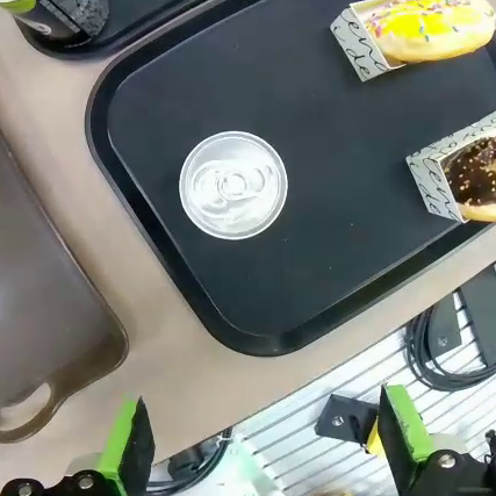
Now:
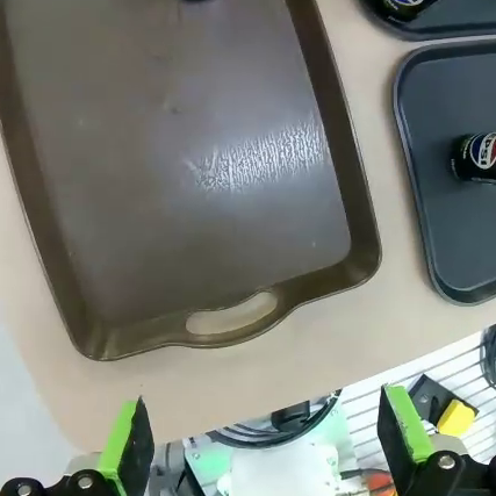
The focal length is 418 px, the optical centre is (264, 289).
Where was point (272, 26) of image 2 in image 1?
out of view
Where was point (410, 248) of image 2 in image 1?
[183, 305]
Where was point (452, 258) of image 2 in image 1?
[246, 301]
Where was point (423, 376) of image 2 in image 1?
[332, 397]
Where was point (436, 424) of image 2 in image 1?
[365, 443]
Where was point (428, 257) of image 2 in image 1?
[204, 312]
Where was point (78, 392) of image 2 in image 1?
out of view
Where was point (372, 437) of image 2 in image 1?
[292, 466]
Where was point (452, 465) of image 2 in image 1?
on the gripper
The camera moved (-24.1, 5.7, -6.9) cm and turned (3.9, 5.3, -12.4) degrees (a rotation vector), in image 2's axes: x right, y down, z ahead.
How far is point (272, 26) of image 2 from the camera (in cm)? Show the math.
Match in image 1: out of view, so can't triangulate
Depth ≈ 31.4 cm
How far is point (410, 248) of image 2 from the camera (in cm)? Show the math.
Match in image 1: (183, 305)
Lens distortion: too large to triangulate
Depth ≈ 39.1 cm
